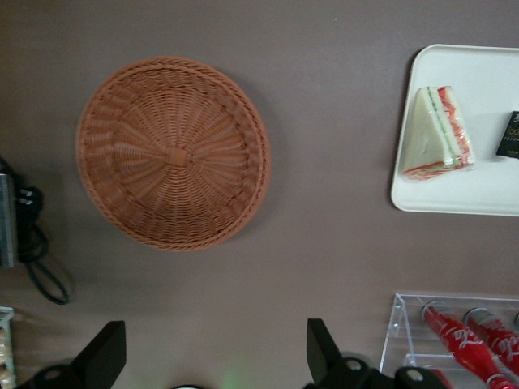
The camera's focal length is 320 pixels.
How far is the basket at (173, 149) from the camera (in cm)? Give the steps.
Real size ≈ 29.1 cm
Edges: (103, 83), (244, 224)
Size in pixels = √((244 − 103)² + (224 − 83)²) = 199 px
Depth = focal length × real size ÷ size in pixels = 320 × 29.1 ÷ 199 = 46.8 cm
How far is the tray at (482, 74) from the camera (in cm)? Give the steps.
Real size ≈ 26.9 cm
Edges: (454, 212), (462, 46)
Size in pixels = √((462 − 454)² + (212 − 46)²) = 166 px
Depth = focal length × real size ÷ size in pixels = 320 × 26.9 ÷ 166 = 51.9 cm
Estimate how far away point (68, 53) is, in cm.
48.3
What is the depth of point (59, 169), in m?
0.533
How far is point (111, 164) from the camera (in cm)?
51.0
